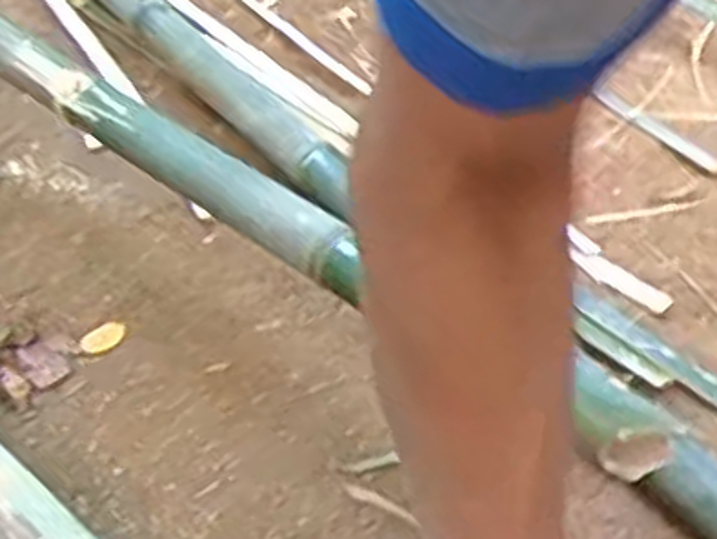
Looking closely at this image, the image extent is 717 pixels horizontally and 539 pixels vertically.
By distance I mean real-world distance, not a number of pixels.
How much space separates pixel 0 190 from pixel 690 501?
1094 millimetres

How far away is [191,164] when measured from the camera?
47.98 inches

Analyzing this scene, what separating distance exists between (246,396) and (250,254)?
248mm

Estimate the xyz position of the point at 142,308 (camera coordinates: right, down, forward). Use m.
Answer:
(-0.268, 0.049, 1.439)

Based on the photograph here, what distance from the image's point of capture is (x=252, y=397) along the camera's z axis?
1286 millimetres

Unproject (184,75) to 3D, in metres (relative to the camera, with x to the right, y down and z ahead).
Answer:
(-0.285, -0.318, 1.911)

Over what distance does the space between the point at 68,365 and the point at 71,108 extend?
12.22 inches

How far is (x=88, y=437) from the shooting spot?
4.097 ft

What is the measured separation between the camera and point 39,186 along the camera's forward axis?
5.640 ft

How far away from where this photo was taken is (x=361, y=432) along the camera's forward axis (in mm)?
1212

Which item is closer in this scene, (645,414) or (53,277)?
(645,414)

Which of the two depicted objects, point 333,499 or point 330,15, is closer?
point 333,499

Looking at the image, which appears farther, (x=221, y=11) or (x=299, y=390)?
(x=221, y=11)

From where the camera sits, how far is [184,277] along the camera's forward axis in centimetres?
148.4

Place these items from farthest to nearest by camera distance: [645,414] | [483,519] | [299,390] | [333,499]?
[299,390] → [333,499] → [645,414] → [483,519]

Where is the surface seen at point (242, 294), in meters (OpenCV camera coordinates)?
(-0.143, 0.030, 1.438)

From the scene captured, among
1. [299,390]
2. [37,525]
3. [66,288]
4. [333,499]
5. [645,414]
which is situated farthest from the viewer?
[66,288]

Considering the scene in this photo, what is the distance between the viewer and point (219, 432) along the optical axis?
49.22 inches

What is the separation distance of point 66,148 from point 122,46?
0.216m

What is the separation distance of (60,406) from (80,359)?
8.8 cm

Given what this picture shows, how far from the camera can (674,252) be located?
1.437 m

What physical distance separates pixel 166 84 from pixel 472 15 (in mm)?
1700

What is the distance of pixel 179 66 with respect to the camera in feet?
6.292
